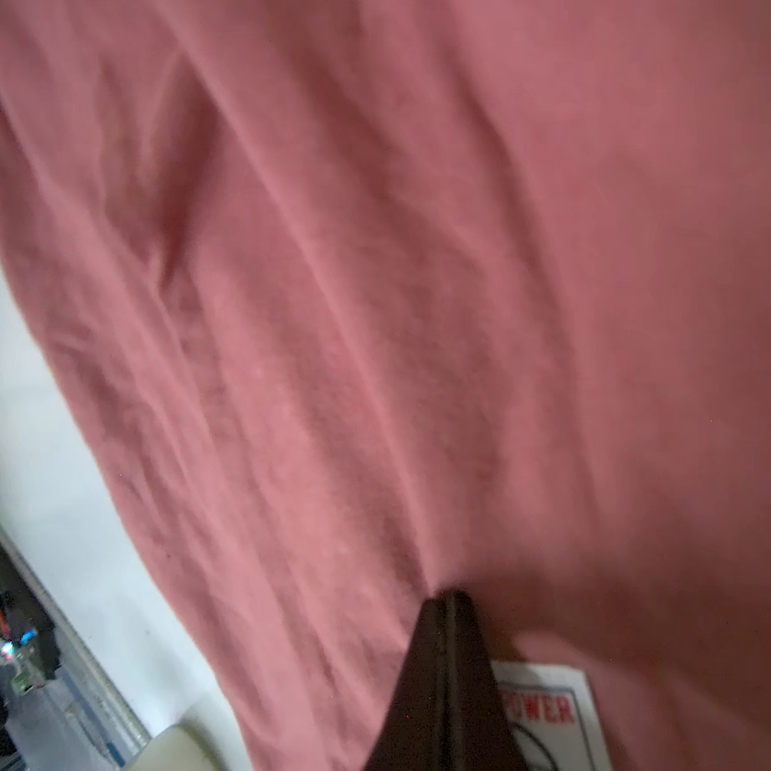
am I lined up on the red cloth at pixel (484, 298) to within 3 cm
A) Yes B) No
B
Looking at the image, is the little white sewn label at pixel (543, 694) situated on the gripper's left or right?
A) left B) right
B
